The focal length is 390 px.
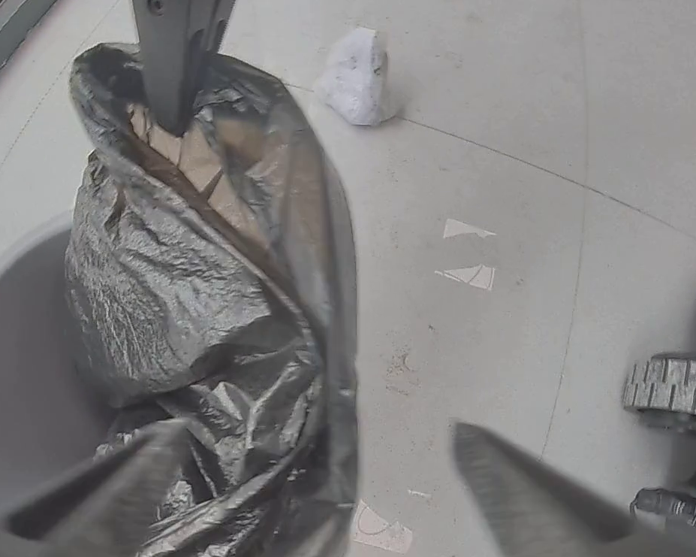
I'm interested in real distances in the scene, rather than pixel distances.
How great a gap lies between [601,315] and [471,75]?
1.224 feet

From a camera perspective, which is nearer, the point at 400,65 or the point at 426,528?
the point at 426,528

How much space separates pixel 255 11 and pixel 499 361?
1.957ft

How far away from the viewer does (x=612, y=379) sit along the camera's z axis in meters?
0.439

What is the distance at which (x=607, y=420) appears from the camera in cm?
42.7

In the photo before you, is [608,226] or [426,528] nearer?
[426,528]

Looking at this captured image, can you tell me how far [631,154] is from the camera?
1.692ft

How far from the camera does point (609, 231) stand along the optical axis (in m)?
0.482

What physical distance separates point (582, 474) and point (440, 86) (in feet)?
1.743

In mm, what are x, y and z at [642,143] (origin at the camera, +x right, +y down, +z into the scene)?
(477, -200, 523)

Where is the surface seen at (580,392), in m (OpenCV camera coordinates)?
(0.278, 0.139, 0.432)

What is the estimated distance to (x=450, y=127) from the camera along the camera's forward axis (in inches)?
19.27

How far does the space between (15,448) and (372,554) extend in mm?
352

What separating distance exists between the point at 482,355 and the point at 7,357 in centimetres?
43.1

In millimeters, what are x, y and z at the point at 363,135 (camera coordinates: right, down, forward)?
(21, -180, 474)

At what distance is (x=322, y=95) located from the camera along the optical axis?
0.466 m

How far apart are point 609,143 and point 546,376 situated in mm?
362

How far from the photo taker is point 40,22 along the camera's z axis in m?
0.472

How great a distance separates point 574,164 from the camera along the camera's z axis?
0.499 metres

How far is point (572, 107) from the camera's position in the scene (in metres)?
0.522
